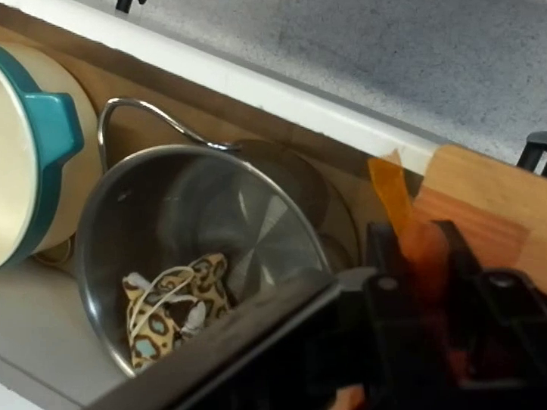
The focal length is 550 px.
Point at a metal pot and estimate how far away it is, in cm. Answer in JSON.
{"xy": [231, 198], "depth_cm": 30.9}
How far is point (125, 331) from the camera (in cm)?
28.1
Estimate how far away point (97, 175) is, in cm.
30.8
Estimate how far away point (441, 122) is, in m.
0.734
